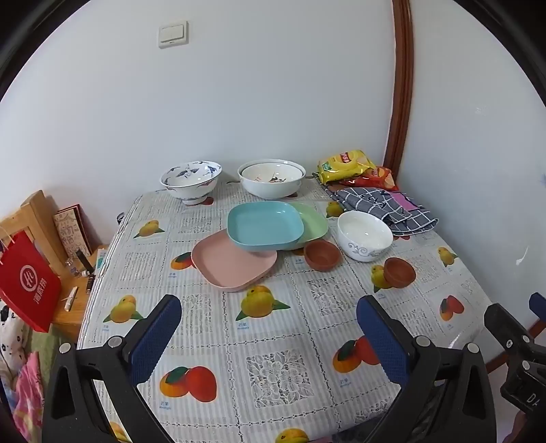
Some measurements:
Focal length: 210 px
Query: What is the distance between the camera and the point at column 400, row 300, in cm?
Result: 32.2 cm
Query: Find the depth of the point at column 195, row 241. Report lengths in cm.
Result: 44.0 cm
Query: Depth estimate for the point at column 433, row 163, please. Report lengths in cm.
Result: 54.7 cm
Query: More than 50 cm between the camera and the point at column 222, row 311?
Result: no
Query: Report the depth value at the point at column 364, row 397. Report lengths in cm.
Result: 20.1 cm
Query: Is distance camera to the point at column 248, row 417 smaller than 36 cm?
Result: yes
